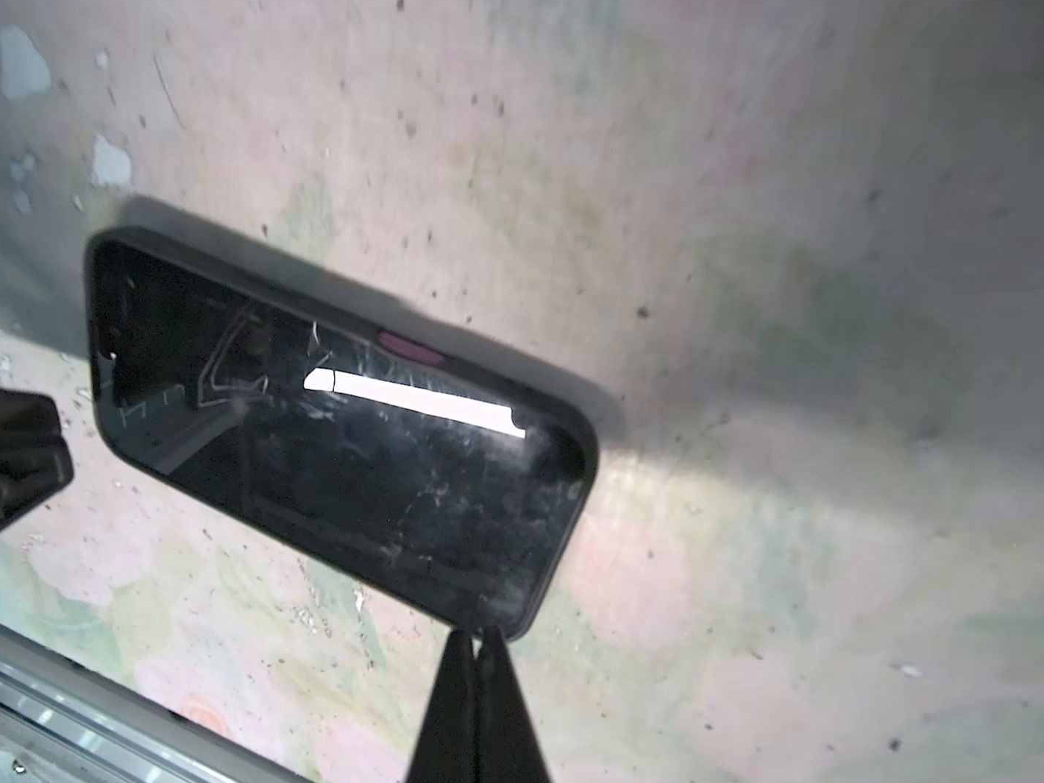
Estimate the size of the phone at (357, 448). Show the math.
Physical span ≈ 15.8 cm
Opposite edges: (87, 331), (569, 540)
Span in the image = √((569 - 87)² + (540 - 331)²) = 525 px
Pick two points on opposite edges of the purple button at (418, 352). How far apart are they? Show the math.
Physical span ≈ 1.9 cm
Opposite edges: (376, 336), (444, 362)
Span in the image = √((444 - 376)² + (362 - 336)²) = 73 px
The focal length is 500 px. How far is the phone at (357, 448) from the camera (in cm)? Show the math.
Distance = focal length × physical span / span in the image = 500 × 15.8 / 525 = 15.0 cm
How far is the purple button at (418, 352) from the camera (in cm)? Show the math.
Distance = focal length × physical span / span in the image = 500 × 1.9 / 73 = 13.0 cm
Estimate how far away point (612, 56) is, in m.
0.097
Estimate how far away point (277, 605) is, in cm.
18.3
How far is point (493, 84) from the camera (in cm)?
10.5
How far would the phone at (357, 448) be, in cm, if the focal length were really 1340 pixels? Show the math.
Distance = focal length × physical span / span in the image = 1340 × 15.8 / 525 = 40.3 cm
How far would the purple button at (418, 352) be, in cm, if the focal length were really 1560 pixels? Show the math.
Distance = focal length × physical span / span in the image = 1560 × 1.9 / 73 = 40.6 cm
